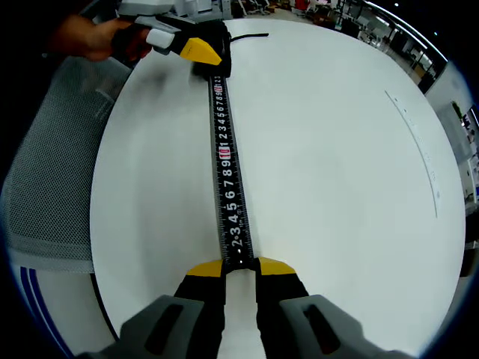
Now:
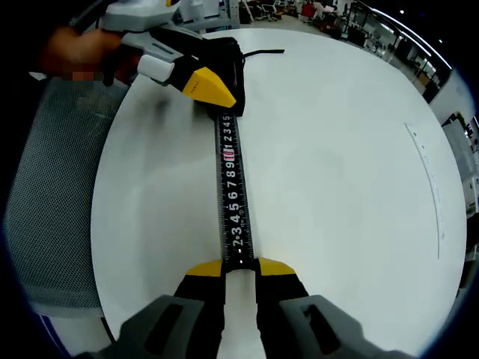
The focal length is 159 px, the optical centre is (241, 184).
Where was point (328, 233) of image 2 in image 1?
[308, 154]
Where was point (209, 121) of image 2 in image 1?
[204, 82]
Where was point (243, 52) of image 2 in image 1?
[231, 35]
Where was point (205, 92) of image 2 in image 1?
[197, 54]
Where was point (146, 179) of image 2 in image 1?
[149, 125]
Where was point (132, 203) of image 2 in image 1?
[135, 145]
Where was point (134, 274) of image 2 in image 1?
[128, 207]
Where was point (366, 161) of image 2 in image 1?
[340, 107]
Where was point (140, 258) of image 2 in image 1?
[136, 189]
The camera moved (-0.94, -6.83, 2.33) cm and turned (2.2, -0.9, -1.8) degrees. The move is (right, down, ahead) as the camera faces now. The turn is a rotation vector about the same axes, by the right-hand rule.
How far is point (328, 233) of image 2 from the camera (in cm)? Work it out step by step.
Same point in image 1: (308, 154)
Lens distortion: too large to triangulate
Depth by eye ≈ 12.6 cm
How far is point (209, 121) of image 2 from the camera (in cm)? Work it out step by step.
Same point in image 1: (204, 82)
Lens distortion: too large to triangulate
Depth by eye ≈ 17.3 cm
